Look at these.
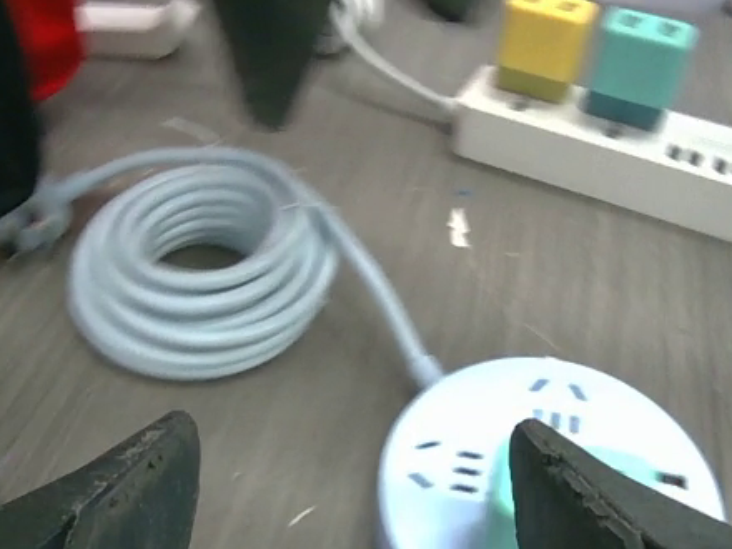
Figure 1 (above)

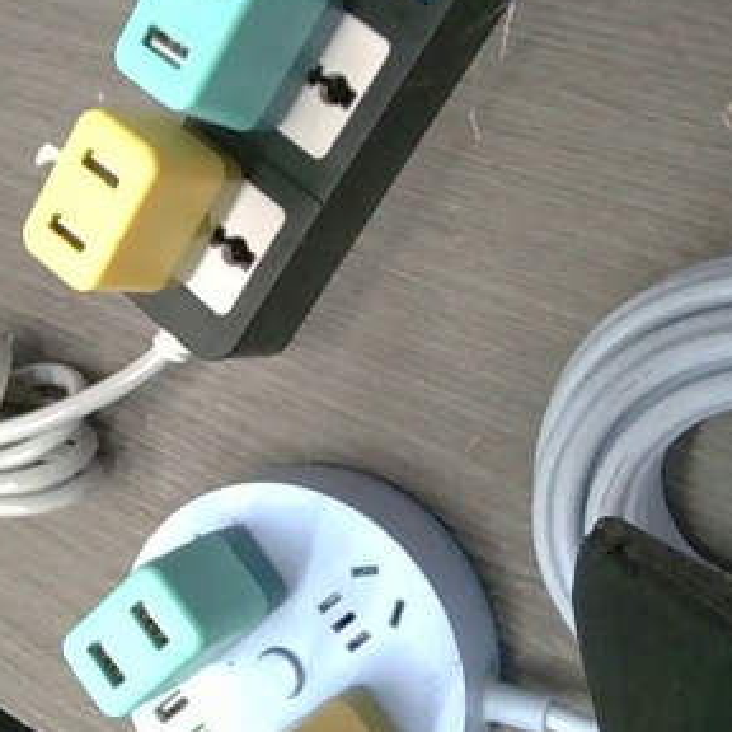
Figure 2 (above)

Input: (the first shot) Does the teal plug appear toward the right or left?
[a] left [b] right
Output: b
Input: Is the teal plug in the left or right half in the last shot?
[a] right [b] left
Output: b
